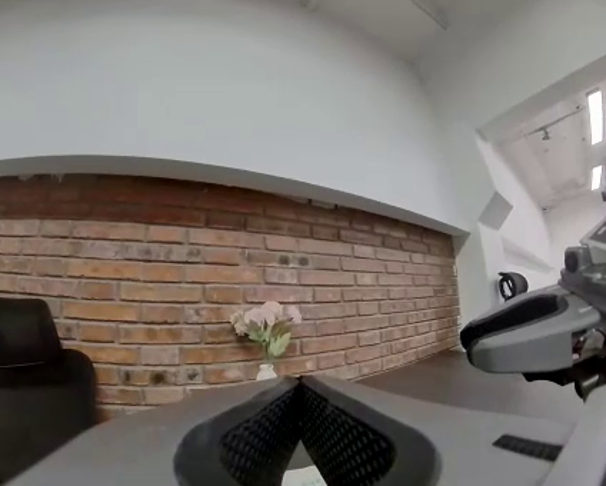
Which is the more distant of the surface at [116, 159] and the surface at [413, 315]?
surface at [413, 315]
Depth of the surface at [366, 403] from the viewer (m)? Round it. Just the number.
0.06
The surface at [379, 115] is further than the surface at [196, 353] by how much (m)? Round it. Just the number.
0.52
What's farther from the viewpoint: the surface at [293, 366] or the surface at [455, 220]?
surface at [455, 220]
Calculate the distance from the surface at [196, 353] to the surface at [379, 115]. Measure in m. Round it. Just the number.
1.33
